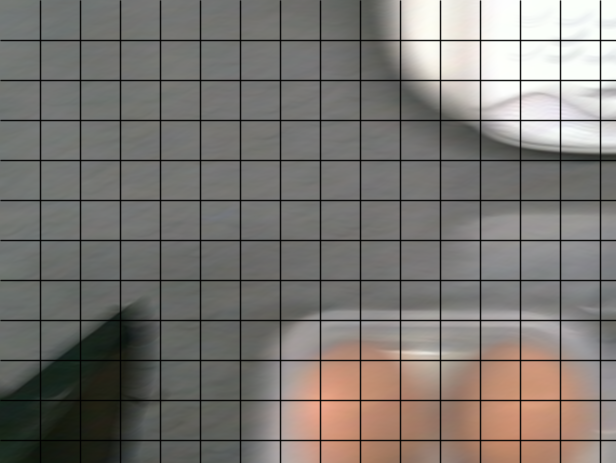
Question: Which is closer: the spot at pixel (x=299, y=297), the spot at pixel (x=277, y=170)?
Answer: the spot at pixel (x=299, y=297)

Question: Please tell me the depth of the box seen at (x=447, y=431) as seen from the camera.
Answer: approximately 16.9 cm

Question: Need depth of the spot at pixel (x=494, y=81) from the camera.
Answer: approximately 24.7 cm

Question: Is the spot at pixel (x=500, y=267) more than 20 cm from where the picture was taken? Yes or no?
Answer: yes

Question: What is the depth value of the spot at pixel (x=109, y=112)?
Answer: approximately 34.6 cm

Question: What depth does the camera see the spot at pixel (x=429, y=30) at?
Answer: approximately 26.6 cm

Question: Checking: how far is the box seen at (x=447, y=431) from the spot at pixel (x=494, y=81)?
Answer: approximately 15.0 cm

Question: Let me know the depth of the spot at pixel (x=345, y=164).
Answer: approximately 30.4 cm

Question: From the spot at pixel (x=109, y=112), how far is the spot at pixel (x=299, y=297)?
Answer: approximately 17.5 cm

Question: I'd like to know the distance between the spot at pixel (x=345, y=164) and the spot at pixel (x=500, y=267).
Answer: approximately 9.5 cm

